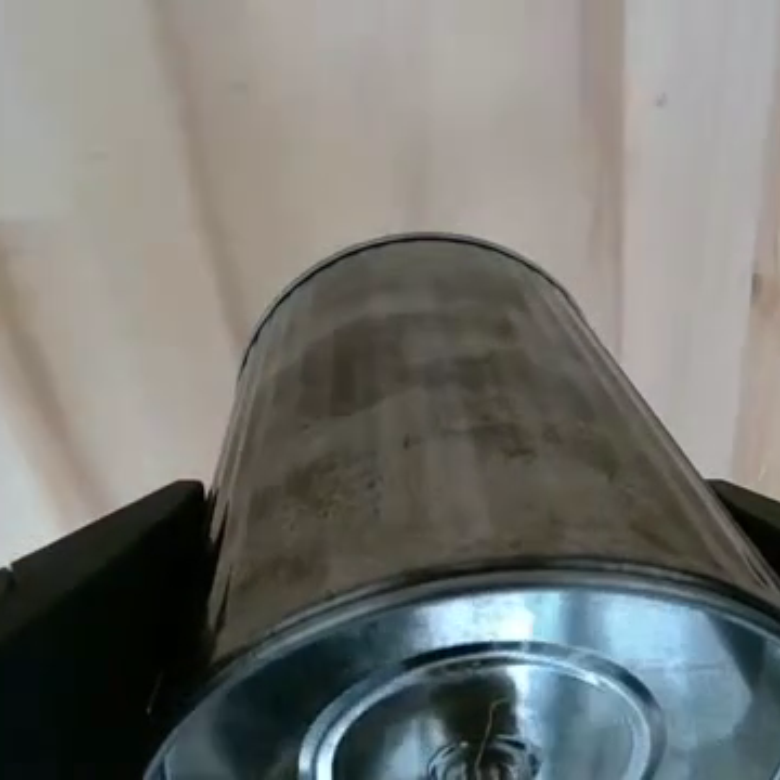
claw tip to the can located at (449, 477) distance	0.040 meters
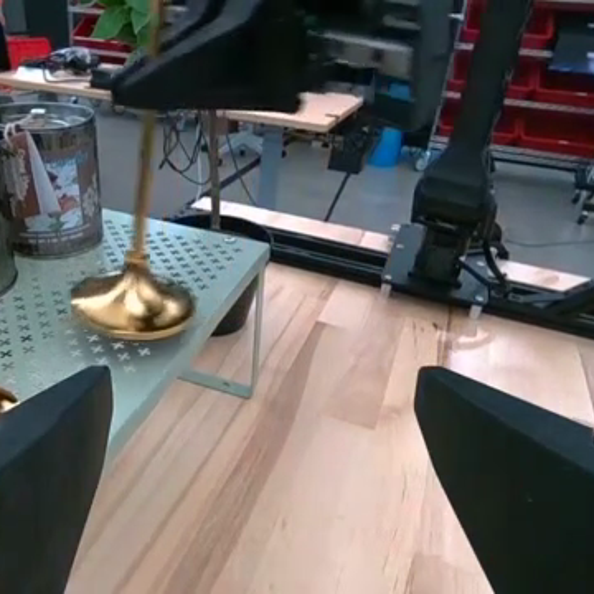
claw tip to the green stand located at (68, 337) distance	0.207 meters
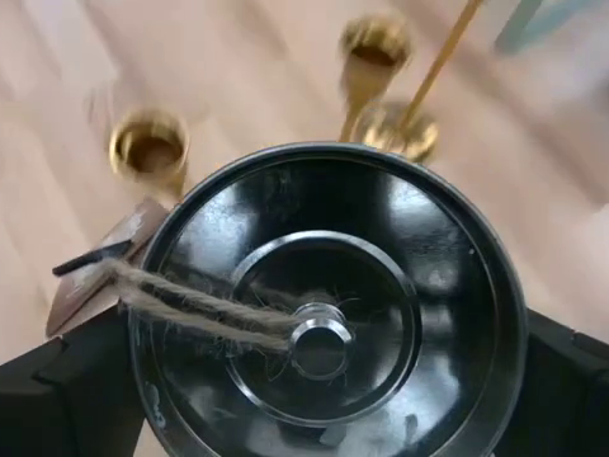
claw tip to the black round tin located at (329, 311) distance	0.024 meters
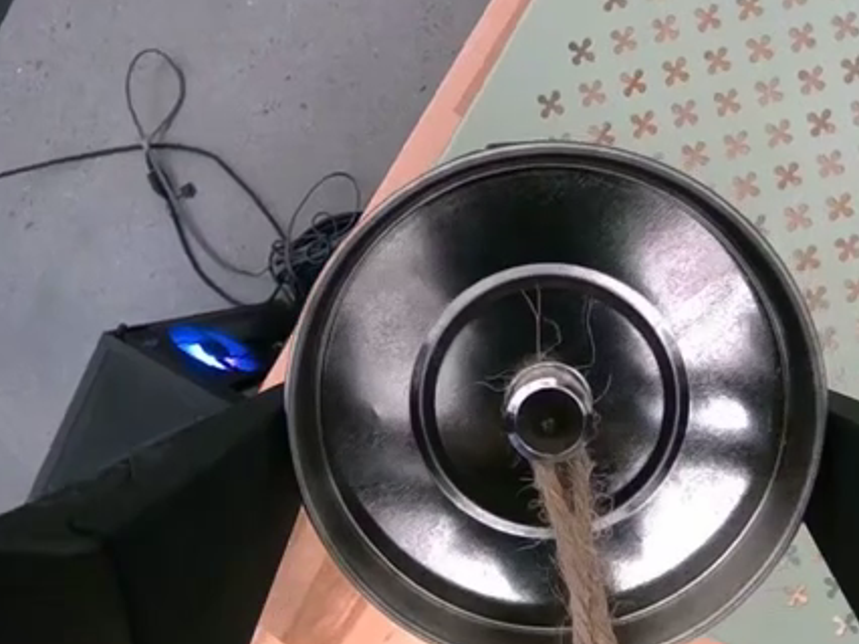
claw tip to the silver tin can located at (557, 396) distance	0.022 meters
